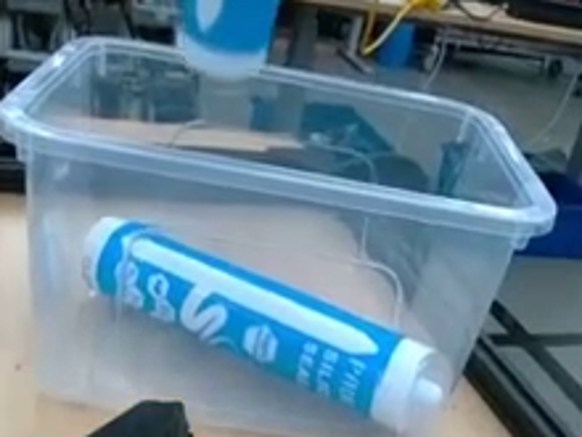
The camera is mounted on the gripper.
**Question:** Would you say the point at column 46, row 22 is behind the point at column 474, row 86, depth-wise, from the camera's view?
**Answer:** No.

**Question:** which one is more distant the point at column 22, row 194 or the point at column 35, row 385
**Answer:** point at column 22, row 194

**Question:** How far is the point at column 136, row 33 from where the picture was taken (meters)? Roughly is fine. Number only.
**Answer:** 2.3

**Question:** Next, the distance between the point at column 35, row 385 and the point at column 46, row 22. I need it in meters. Roughly is fine. Number only.
**Answer:** 2.0

